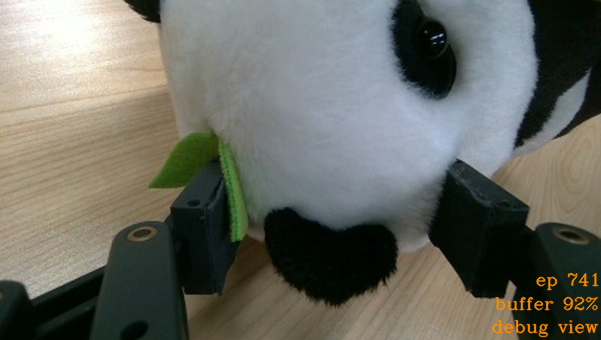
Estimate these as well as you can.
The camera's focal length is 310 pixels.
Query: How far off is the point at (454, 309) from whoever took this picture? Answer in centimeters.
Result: 14.5 centimetres
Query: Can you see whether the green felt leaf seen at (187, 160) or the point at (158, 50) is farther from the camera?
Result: The point at (158, 50)
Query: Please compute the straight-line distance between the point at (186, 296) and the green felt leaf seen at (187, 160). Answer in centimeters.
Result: 4.9 centimetres
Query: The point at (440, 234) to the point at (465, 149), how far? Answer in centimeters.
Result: 3.0 centimetres
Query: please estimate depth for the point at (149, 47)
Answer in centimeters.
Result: 16.2 centimetres
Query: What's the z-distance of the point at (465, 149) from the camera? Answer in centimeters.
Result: 9.7 centimetres
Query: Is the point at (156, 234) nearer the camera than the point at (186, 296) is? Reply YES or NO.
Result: YES
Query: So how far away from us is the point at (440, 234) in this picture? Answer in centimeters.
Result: 8.5 centimetres
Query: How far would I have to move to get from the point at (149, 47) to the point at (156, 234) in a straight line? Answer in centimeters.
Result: 13.3 centimetres
